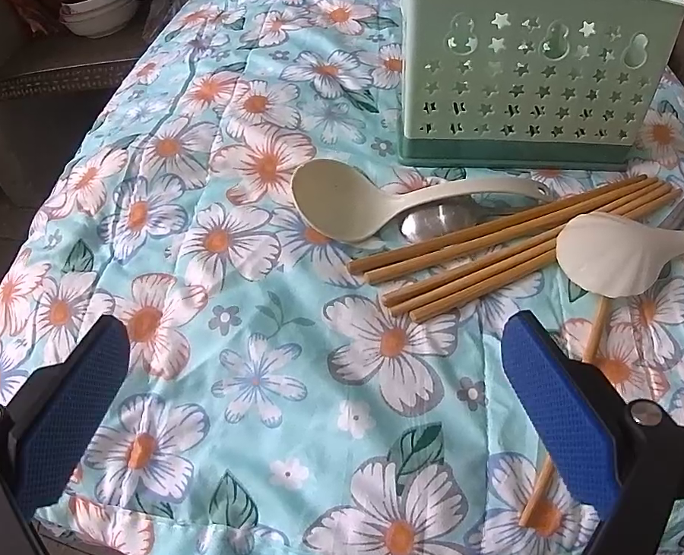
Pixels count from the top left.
Operator: Is the point at (x=146, y=325) less than 47 centimetres away from where the picture was taken?
Robot: Yes.
Operator: does the floral cloth at (x=237, y=315) sit further than 50 centimetres away from the lens
Robot: No.
Operator: Which sits closer to the camera, the point at (x=64, y=248) or the point at (x=331, y=86), in this frame? Tell me briefly.
Robot: That would be the point at (x=64, y=248).
Operator: From where this photo was taken, how far away is the point at (x=71, y=262)? Measure in centimetres. Tell me briefly.
Robot: 26.6 centimetres from the camera.
Operator: Looking at this photo, is the point at (x=497, y=7) or the point at (x=569, y=121) farther from where the picture was taken? Tell me briefly.
Robot: The more distant is the point at (x=569, y=121).
Operator: Give me the direct distance from the point at (x=146, y=325) to the point at (x=492, y=63). Measure in centimetres. Tell me briefly.
Robot: Around 25.0 centimetres.
